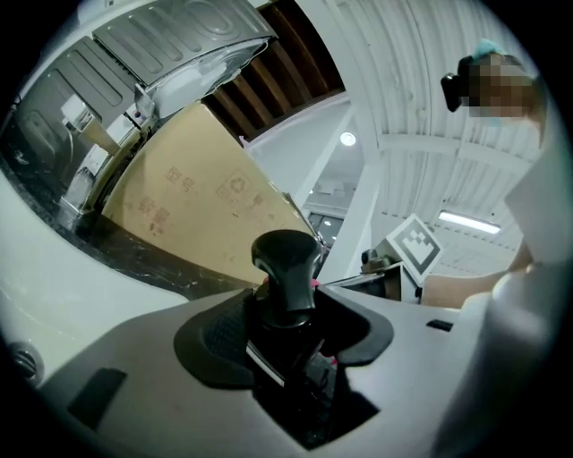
The estimated distance from point (320,126) to the soap dispenser at (287,258) is 1442 millimeters.
The nearer to the camera, of point (192,216) and the soap dispenser at (287,258), is the soap dispenser at (287,258).
Point (320,126) appears at a camera distance of 1111 millimeters.
Point (236,316) lies at roughly 81 millimeters from the camera.
